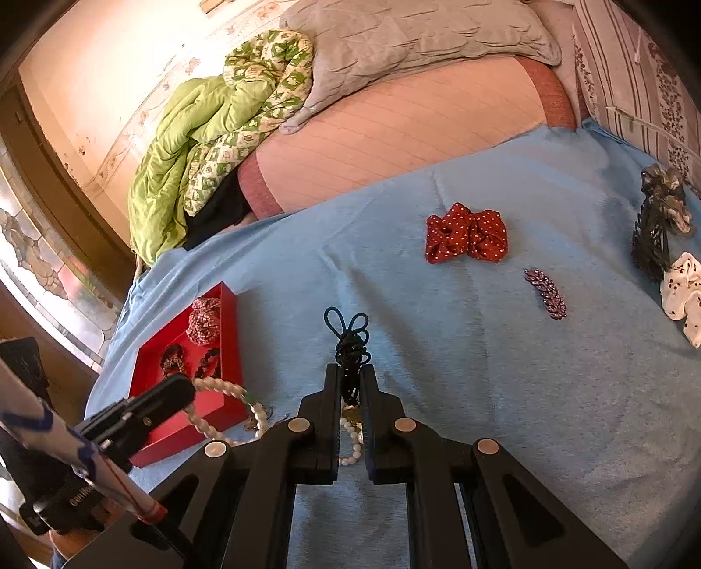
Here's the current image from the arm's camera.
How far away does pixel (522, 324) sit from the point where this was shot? 0.188 m
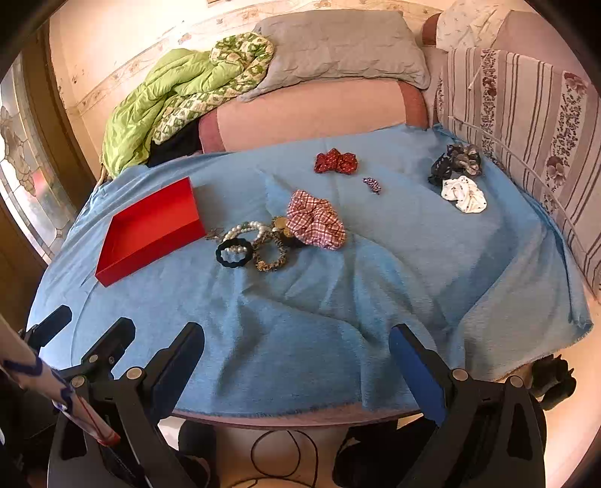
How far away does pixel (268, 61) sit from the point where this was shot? 0.537 m
